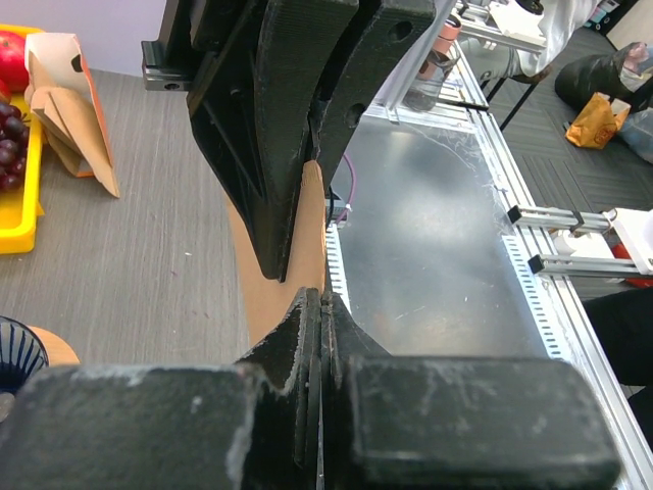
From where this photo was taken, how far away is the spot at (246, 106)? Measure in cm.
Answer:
15.6
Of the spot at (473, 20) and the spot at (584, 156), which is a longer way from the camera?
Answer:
spot at (584, 156)
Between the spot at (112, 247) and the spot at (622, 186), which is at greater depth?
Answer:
spot at (622, 186)
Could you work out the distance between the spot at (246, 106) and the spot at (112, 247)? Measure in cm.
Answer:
45.0
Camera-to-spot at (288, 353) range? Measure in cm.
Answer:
8.5
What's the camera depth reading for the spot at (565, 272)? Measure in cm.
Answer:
74.9
